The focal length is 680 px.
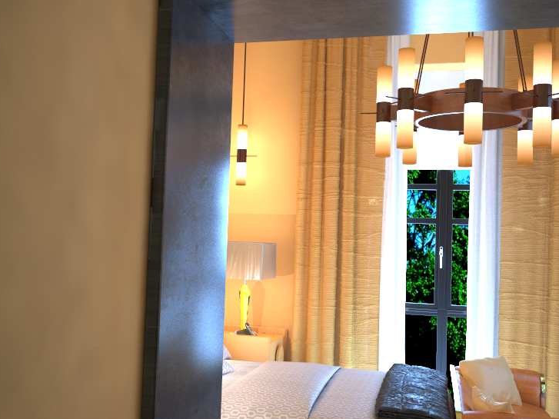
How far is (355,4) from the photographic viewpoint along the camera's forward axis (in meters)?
2.00

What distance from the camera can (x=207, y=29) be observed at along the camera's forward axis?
212cm

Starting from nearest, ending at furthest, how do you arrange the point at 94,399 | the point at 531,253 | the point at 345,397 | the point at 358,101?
the point at 94,399 → the point at 345,397 → the point at 531,253 → the point at 358,101

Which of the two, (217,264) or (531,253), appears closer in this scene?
(217,264)

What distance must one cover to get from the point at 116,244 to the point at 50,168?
339 millimetres

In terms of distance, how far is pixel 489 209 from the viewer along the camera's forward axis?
555 centimetres

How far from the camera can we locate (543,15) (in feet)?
6.76

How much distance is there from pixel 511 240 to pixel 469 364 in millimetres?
1305

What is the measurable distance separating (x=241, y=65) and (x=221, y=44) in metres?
4.09

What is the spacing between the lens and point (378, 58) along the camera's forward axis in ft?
19.1

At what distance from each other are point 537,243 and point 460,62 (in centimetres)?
163

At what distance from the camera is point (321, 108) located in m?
5.86

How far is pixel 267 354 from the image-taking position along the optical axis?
533 cm

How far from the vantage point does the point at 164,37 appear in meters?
1.82

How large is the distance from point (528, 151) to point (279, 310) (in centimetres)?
271

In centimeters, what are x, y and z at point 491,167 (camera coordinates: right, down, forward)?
(171, -34, 558)

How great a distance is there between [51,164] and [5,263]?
23 cm

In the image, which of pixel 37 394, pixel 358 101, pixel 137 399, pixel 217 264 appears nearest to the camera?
pixel 37 394

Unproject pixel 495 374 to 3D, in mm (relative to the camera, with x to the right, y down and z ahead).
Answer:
(1433, 1099, 4604)

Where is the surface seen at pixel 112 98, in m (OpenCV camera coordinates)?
(-0.39, -0.26, 1.58)

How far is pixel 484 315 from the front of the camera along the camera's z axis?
550cm

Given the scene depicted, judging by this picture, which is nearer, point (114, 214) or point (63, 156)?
point (63, 156)

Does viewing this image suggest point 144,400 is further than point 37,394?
Yes
